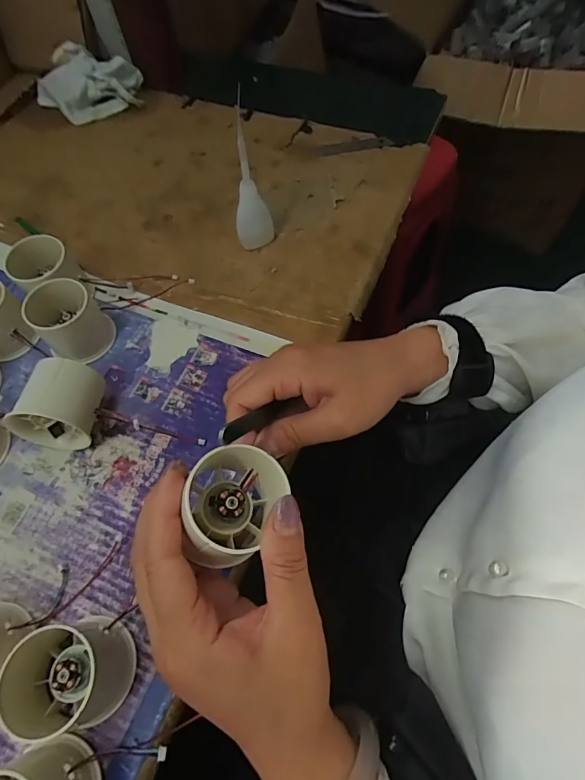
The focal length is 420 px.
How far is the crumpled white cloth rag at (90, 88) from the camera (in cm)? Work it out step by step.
Edge pixels: (37, 83), (142, 83)
True size: about 13.1 cm
Apparent size = 142 - 37 = 105 px
Distance from the camera = focal length * true size / apparent size = 420 * 13.1 / 105 = 52.4 cm
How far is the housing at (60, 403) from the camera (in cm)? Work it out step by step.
Edge pixels: (3, 416), (92, 440)
True size: about 6.8 cm
Apparent size = sqrt((92 - 3)^2 + (440 - 416)^2) = 92 px
Distance from the camera = focal length * true size / apparent size = 420 * 6.8 / 92 = 31.0 cm
